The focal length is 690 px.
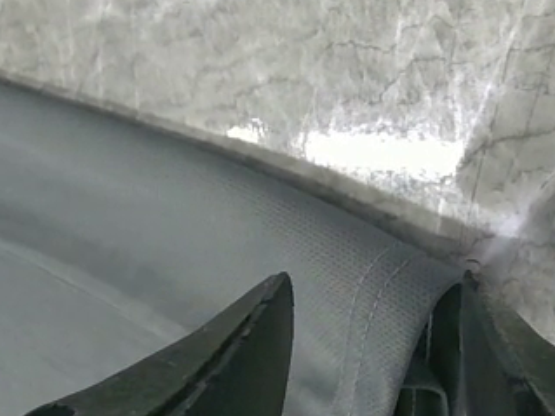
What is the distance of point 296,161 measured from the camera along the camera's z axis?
0.194 metres

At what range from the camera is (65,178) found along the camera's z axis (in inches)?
10.61

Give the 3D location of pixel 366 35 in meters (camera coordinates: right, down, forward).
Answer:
(0.021, -0.041, 0.163)

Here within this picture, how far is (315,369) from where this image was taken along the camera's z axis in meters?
0.204

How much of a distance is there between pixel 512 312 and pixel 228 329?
0.157 ft

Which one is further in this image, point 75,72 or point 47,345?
point 47,345

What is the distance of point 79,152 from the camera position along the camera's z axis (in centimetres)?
25.5

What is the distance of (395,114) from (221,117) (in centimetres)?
6.1

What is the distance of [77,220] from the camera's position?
0.278 metres

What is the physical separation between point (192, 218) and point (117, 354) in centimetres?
11.2

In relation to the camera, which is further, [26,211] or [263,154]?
[26,211]

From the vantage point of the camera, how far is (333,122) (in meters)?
0.180

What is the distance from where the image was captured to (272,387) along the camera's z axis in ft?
0.416

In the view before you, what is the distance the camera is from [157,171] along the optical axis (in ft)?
0.748

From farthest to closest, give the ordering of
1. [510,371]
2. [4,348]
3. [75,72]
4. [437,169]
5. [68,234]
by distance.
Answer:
1. [4,348]
2. [68,234]
3. [75,72]
4. [437,169]
5. [510,371]

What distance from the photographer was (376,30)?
161mm

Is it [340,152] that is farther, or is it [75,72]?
[75,72]

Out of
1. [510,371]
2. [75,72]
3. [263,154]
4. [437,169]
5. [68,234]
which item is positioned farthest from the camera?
[68,234]

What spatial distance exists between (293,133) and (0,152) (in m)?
0.154

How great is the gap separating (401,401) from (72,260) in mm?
150

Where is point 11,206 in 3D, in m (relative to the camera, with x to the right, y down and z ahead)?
(-0.110, -0.001, 0.309)

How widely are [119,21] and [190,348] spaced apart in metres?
0.147

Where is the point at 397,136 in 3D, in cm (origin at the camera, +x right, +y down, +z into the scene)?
(3.0, -1.8, 16.8)
